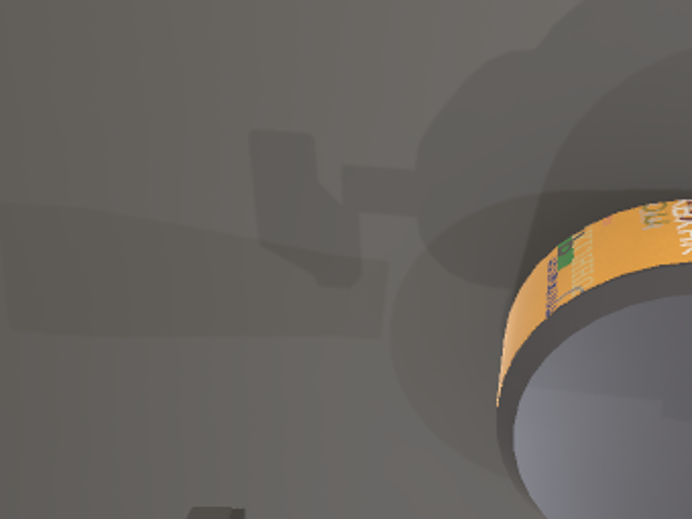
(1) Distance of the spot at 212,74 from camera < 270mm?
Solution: Yes.
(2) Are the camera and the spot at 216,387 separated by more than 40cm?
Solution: No.
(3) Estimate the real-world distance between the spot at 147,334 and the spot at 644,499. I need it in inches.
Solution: Approximately 5.2in.
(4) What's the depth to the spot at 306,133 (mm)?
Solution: Approximately 199mm.
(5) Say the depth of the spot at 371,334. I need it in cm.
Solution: Approximately 22.5cm.
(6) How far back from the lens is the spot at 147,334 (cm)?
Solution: Approximately 24.2cm.
